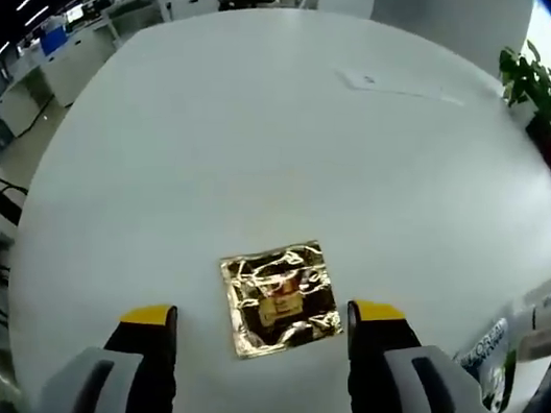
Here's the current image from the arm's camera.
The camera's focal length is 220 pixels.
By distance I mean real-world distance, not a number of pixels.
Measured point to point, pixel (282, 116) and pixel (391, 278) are 174 mm apart.
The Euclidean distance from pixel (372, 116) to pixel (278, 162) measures 133 mm.
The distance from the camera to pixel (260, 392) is 95 mm.
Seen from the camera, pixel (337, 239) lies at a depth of 146 mm.
